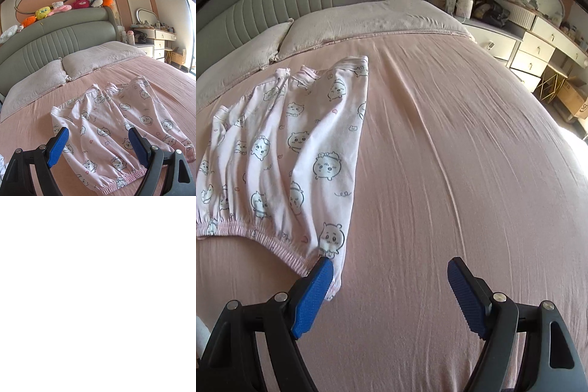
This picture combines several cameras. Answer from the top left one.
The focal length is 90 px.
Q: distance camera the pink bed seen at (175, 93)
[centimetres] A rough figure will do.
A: That's 30 cm.
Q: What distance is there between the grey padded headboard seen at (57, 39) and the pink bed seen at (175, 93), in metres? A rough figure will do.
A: Estimated: 0.96 m.
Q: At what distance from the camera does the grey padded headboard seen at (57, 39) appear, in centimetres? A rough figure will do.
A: 68 cm, roughly.
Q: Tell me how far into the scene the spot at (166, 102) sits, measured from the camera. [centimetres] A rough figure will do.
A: 28 cm, roughly.
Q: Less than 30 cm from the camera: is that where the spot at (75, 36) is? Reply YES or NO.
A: NO
